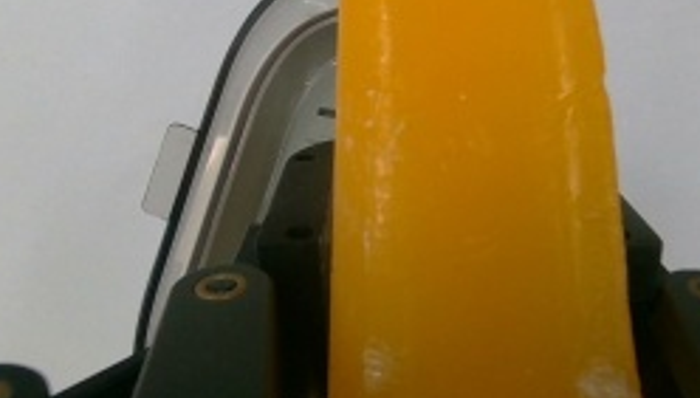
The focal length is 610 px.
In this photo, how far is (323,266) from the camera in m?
0.082

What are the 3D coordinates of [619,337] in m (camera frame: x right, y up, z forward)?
(0.031, -0.016, 0.068)

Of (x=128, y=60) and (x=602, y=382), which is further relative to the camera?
(x=128, y=60)

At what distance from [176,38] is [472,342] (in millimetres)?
172

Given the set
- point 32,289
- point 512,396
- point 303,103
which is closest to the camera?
point 512,396

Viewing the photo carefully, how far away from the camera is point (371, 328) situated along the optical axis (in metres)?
0.069

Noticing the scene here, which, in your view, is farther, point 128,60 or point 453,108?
point 128,60

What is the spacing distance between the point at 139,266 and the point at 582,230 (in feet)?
0.506

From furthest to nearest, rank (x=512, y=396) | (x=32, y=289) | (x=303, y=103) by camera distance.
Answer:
(x=32, y=289) → (x=303, y=103) → (x=512, y=396)

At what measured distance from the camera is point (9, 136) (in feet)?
0.673

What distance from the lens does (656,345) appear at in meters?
0.074

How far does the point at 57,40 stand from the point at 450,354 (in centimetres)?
19.2

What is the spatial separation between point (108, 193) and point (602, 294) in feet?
0.551

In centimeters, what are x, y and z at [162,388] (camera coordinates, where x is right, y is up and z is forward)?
(-1.8, -1.9, 6.1)

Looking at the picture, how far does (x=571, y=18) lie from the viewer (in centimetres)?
7.8

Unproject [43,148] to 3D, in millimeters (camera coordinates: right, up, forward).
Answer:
(-98, 16, 204)

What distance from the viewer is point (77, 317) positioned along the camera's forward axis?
192 mm

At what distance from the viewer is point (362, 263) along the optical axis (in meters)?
0.071

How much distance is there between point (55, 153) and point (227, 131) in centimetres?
7.7

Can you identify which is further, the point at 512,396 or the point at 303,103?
the point at 303,103

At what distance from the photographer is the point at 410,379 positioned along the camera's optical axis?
0.222 feet

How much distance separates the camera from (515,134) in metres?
0.074

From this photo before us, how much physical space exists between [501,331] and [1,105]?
0.196 meters
